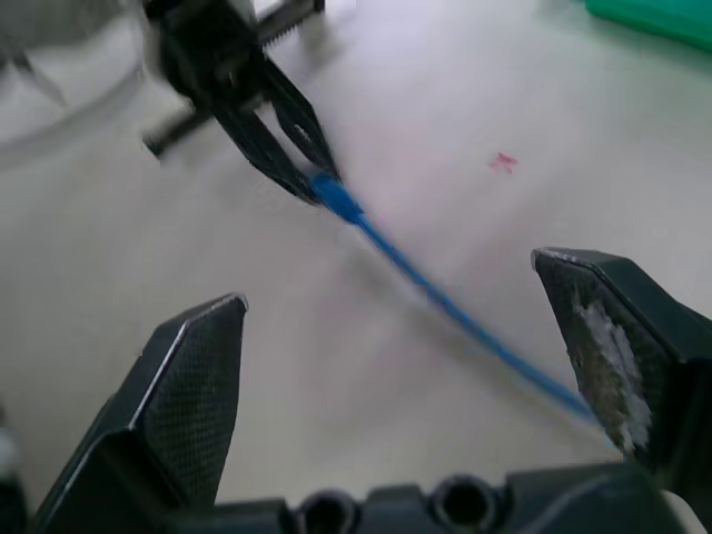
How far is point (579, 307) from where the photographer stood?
83mm

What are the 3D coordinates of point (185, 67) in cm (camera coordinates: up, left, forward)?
(9.2, 7.6, 20.1)

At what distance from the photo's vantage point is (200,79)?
8.00 inches

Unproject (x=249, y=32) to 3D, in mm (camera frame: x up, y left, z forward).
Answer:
(110, 47, 205)

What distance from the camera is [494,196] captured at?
193mm

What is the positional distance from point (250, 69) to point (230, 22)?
0.073 ft

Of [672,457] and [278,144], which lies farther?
[278,144]

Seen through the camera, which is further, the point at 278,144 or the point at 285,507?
the point at 278,144

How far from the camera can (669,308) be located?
0.066 m

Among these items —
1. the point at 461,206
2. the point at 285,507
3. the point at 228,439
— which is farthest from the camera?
the point at 461,206

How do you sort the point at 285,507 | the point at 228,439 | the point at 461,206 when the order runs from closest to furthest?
the point at 285,507
the point at 228,439
the point at 461,206

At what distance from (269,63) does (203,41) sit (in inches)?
1.37

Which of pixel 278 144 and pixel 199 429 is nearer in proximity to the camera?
pixel 199 429

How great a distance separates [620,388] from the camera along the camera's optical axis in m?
0.071

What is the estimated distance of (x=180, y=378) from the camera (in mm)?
71

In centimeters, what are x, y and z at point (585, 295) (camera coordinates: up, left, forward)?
(-0.5, -4.3, 8.0)

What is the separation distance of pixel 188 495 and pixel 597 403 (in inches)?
2.84

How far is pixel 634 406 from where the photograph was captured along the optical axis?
68 millimetres

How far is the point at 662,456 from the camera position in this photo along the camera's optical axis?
0.211 ft

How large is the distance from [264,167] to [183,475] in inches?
6.80

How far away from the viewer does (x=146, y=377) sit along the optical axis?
0.221 ft

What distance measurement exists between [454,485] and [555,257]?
5.5 centimetres

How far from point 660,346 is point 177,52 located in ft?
0.697
